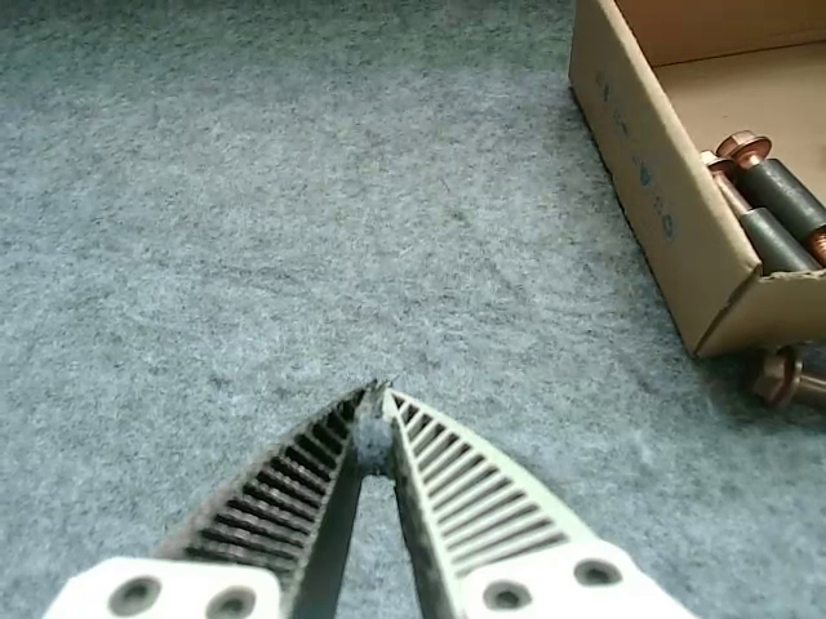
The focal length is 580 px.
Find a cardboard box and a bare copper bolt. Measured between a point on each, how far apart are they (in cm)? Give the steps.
Cardboard box: at (680, 74), depth: about 26.9 cm
Bare copper bolt: at (781, 383), depth: about 17.4 cm
Difference across the image: about 13.1 cm
Depth difference = 26.9 - 17.4 = 9.5 cm
Distance = sqrt(difference across the image^2 + depth difference^2) = sqrt(13.1^2 + 9.5^2) = 16.2 cm
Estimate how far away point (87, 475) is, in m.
0.19
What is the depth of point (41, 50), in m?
0.34
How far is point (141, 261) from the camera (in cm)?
24.3
